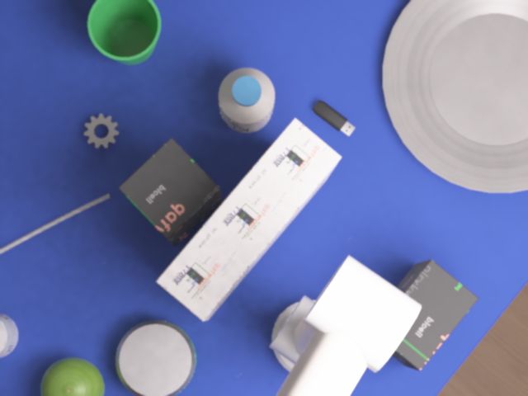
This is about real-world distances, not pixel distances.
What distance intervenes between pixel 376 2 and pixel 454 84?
12.4 centimetres

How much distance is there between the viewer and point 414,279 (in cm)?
167.8

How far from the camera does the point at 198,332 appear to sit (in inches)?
71.48

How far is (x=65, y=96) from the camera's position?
1.831 m

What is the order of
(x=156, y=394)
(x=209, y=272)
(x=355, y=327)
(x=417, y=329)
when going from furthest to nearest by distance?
1. (x=156, y=394)
2. (x=417, y=329)
3. (x=209, y=272)
4. (x=355, y=327)

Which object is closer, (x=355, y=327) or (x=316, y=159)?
(x=355, y=327)

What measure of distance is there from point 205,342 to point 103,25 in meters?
0.359

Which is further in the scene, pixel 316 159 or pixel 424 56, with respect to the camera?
pixel 424 56

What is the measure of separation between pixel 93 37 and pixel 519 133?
0.477 meters

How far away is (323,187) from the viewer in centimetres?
182.9

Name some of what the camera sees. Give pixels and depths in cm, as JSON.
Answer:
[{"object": "cup", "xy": [124, 29], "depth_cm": 183.3}, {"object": "bottle", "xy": [246, 100], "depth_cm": 170.3}]

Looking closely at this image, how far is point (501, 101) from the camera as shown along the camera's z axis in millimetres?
1834

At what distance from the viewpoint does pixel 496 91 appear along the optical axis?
6.020 ft

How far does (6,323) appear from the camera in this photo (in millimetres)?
1745

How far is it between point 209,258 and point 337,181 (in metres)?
0.322

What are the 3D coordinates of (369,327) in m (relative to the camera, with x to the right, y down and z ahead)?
(0.080, 0.099, 1.274)

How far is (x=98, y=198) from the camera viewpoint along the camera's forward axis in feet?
5.975

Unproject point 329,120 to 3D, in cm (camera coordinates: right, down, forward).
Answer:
(7.1, -8.5, 182.4)
